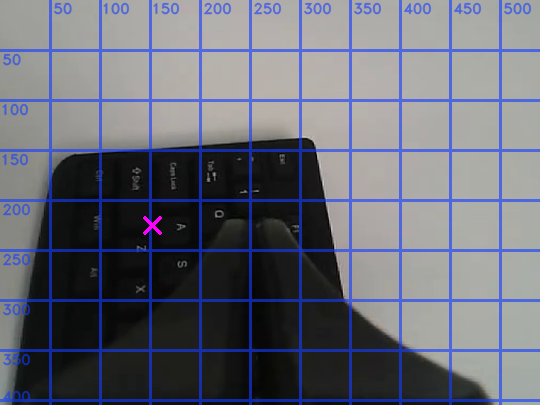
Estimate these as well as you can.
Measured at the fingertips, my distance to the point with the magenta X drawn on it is 14.6 centimeters.
